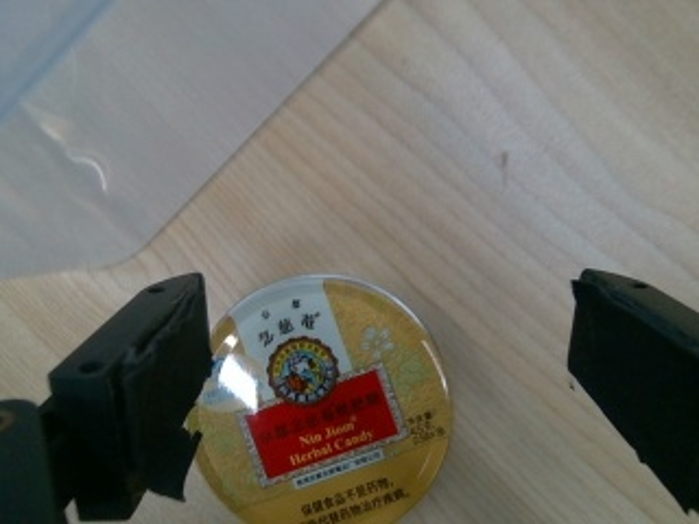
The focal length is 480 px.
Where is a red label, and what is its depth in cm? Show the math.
Location: (326, 426)
Edge pixels: (256, 448), (390, 402)
Span in pixels = √((390 - 256)² + (448 - 402)²) = 142 px
Real span ≈ 3.7 cm
Distance = focal length × real span / span in pixels = 480 × 3.7 / 142 = 12.5 cm
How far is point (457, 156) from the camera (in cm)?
14.5
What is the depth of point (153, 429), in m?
0.069
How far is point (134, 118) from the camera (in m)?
0.144
